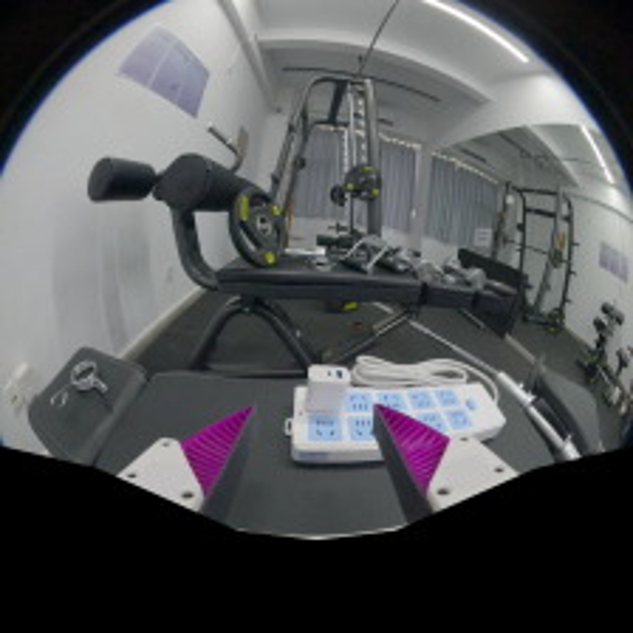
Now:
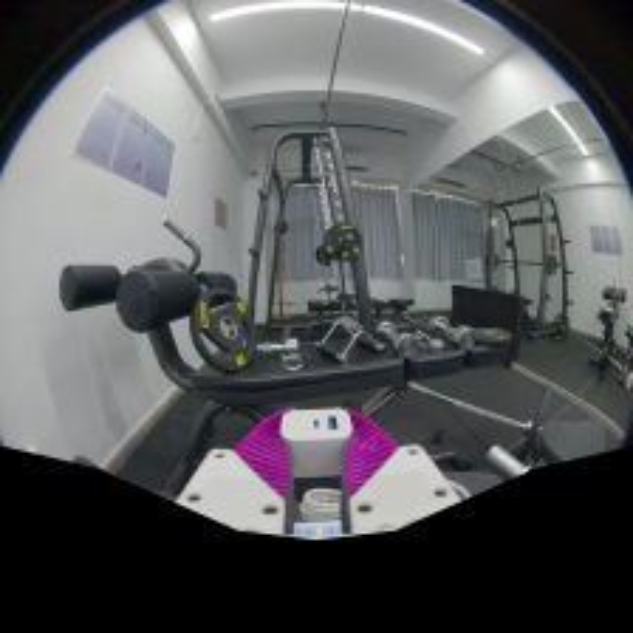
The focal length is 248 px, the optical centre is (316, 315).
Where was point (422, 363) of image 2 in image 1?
[437, 289]
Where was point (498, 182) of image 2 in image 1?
[520, 168]
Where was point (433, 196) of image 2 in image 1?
[453, 163]
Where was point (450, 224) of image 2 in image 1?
[466, 193]
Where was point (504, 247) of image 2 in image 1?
[514, 228]
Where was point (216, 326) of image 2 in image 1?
[253, 221]
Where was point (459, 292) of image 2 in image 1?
[465, 255]
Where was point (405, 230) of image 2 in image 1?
[421, 187]
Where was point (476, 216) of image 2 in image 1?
[492, 192]
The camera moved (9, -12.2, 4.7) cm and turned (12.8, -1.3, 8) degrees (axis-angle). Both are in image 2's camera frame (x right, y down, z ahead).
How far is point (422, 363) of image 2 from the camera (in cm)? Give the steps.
Match in image 1: (437, 289)
Lens distortion: too large to triangulate
Depth by eye ≈ 71.4 cm
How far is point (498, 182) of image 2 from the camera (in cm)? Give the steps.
Match in image 1: (520, 168)
Lens distortion: too large to triangulate
Depth by eye ≈ 345.7 cm
